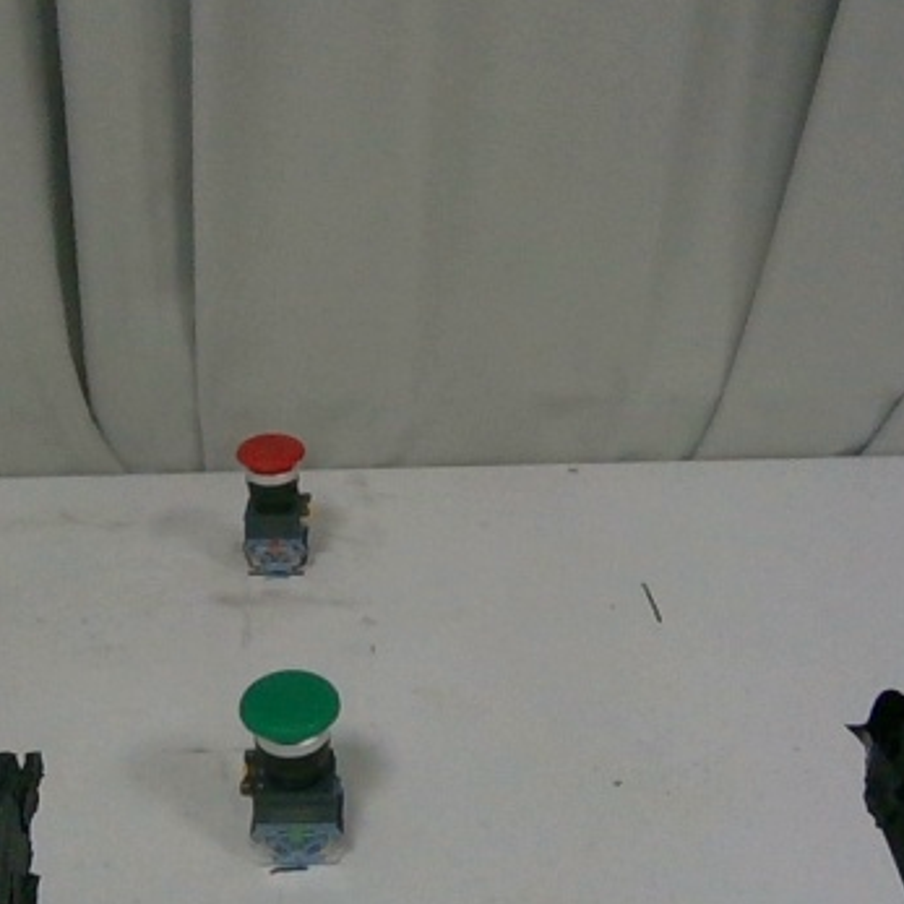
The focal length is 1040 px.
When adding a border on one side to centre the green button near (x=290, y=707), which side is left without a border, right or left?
right

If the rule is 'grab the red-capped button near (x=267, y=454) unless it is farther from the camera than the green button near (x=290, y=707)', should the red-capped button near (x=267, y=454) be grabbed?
no

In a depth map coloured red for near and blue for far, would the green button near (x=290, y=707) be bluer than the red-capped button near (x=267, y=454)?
no

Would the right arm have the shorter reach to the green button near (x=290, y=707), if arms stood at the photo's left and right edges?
no

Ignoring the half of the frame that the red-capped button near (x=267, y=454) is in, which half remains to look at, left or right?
right

